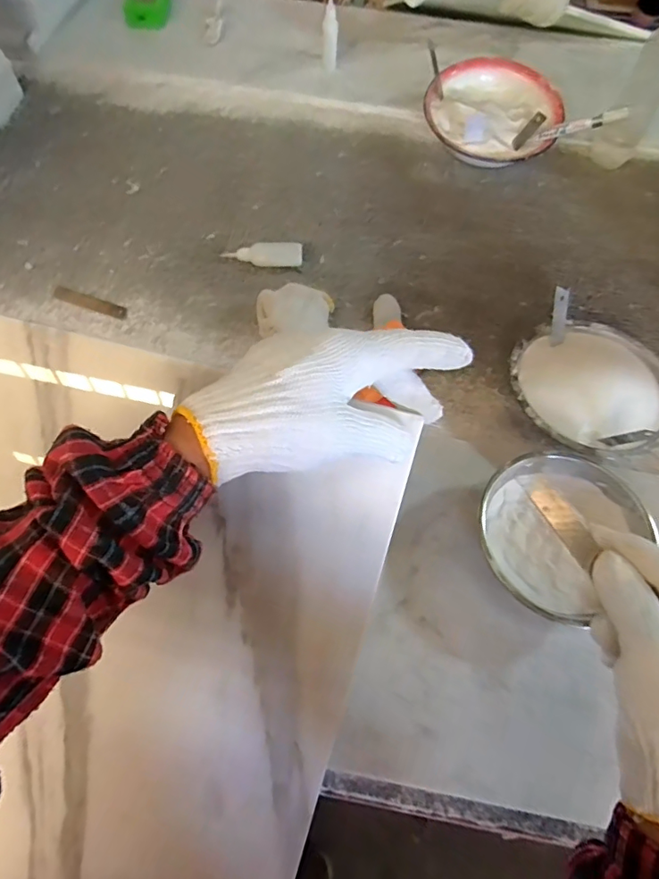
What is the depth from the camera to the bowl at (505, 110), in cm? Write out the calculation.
Edges: (423, 112), (565, 112)
Physical size across the view ~ 21.0 cm
Size in the image = 565 - 423 = 142 px
Focal length ~ 510 px
Distance = focal length * physical size / size in the image = 510 * 21.0 / 142 = 75.4 cm
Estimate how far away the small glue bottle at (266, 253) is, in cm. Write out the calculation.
Edges: (220, 255), (302, 255)
Physical size across the view ~ 10.3 cm
Size in the image = 302 - 220 = 82 px
Distance = focal length * physical size / size in the image = 510 * 10.3 / 82 = 64.1 cm
